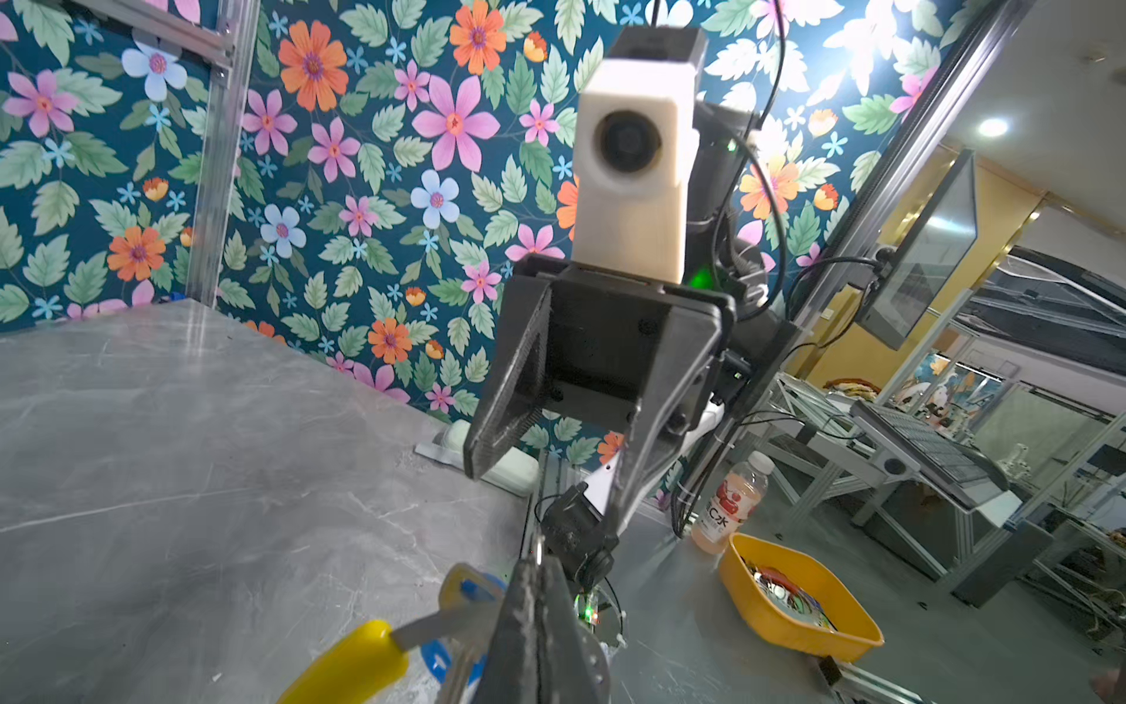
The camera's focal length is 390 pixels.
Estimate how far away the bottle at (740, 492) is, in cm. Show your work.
Actual span ≈ 20.0 cm
Edge pixels: (701, 549), (766, 456)
Apparent span = √((766 - 701)² + (549 - 456)²) = 113 px
Distance from the camera = focal length · actual span / apparent span = 390 · 20.0 / 113 = 69.0 cm
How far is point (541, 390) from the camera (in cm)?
19.1
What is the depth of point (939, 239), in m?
0.53
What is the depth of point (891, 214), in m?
0.59
